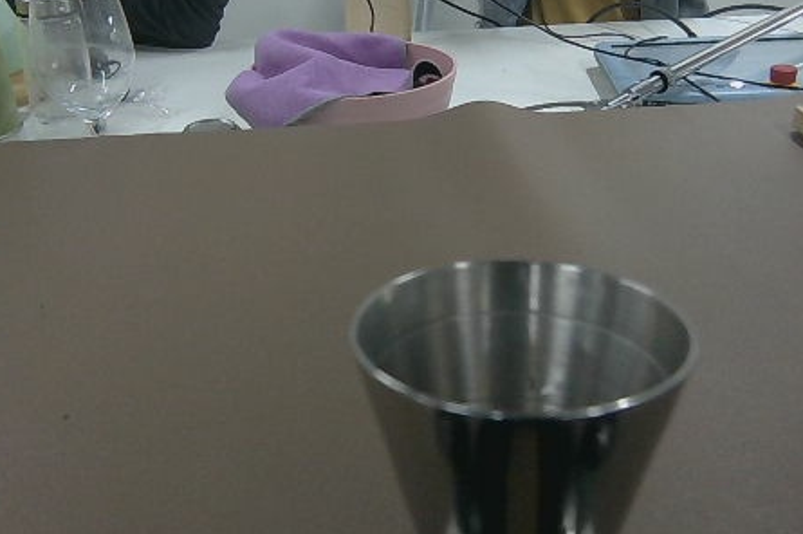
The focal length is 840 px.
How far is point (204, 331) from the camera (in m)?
0.382
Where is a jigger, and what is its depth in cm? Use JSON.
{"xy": [524, 379], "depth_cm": 19.4}
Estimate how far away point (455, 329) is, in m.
0.197
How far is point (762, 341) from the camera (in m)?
0.366
